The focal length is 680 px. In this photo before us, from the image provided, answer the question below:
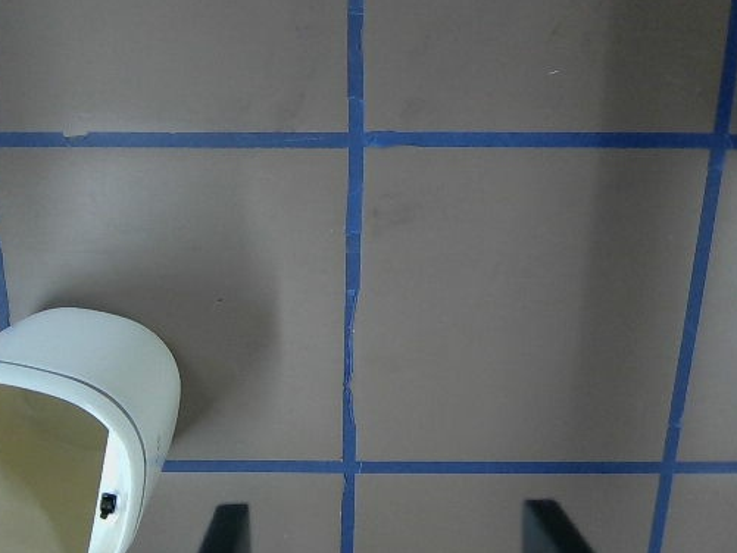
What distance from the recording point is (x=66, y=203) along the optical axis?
44.2 cm

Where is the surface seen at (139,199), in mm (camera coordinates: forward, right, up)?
(444, -151, 51)

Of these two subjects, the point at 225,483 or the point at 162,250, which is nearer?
the point at 162,250

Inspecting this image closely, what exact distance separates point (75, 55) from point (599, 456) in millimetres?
452

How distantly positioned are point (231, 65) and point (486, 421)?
30.0cm

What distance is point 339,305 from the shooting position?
1.539 ft

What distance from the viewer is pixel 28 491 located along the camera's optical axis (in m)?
0.42

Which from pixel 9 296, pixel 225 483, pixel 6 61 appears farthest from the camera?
pixel 225 483

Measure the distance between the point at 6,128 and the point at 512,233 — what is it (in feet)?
1.10

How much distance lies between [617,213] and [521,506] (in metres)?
0.23

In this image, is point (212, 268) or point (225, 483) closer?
point (212, 268)

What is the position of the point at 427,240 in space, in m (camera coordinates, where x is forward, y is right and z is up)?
(0.460, 0.039, 0.024)

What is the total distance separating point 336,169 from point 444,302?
0.12 meters

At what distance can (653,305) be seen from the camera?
479 mm

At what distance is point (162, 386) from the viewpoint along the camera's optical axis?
421mm

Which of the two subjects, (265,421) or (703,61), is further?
(265,421)

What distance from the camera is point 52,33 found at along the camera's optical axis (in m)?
0.41

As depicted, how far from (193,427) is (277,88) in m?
0.24

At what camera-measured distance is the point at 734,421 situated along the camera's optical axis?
1.658ft

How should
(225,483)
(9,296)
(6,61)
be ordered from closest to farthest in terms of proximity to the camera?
(6,61), (9,296), (225,483)

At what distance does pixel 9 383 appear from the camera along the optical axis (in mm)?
331

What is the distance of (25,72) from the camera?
1.375 feet

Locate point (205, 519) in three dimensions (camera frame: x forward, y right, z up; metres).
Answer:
(0.509, -0.123, -0.184)
